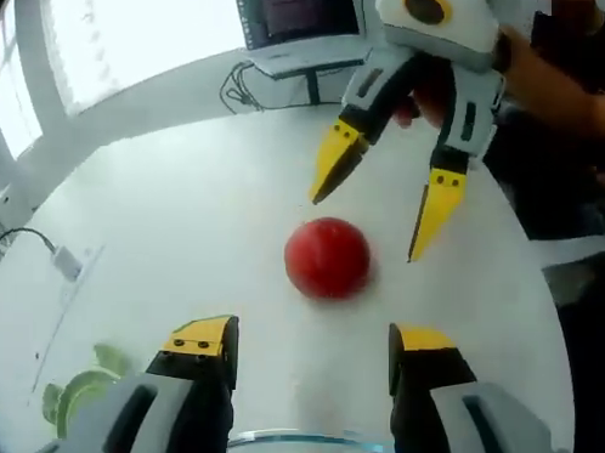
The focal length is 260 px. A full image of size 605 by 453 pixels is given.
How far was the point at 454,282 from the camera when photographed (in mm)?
203

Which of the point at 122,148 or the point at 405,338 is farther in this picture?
the point at 122,148

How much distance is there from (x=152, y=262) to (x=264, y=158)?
246mm

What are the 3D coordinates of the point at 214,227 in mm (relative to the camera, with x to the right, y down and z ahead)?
(-110, 2, 308)

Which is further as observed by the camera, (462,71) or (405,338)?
(462,71)

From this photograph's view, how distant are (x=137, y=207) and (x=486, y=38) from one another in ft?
1.599

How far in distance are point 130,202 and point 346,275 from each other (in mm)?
413

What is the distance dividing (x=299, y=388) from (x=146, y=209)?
1.165 feet

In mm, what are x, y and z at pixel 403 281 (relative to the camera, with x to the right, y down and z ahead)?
(91, 50, 217)

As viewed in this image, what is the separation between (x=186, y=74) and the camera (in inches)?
38.98

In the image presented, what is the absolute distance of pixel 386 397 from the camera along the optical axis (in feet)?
0.484

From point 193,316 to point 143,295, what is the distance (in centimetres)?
7.8

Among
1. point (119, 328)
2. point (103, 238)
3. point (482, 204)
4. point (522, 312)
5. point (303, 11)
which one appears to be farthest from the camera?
point (303, 11)

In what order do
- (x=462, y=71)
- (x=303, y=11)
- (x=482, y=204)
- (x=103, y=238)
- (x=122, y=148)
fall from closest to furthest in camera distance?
(x=462, y=71) < (x=482, y=204) < (x=103, y=238) < (x=303, y=11) < (x=122, y=148)

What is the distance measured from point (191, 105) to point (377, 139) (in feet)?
4.106

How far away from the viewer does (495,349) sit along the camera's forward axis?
148mm

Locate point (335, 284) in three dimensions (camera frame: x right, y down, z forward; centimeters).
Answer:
(2.5, 4.4, 19.1)

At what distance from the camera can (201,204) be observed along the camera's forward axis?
13.79 inches

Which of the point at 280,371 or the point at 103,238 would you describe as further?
the point at 103,238

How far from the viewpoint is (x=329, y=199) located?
1.030 ft

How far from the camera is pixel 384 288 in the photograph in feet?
0.707

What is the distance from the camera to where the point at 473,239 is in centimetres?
23.1

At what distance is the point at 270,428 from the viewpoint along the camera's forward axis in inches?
5.62
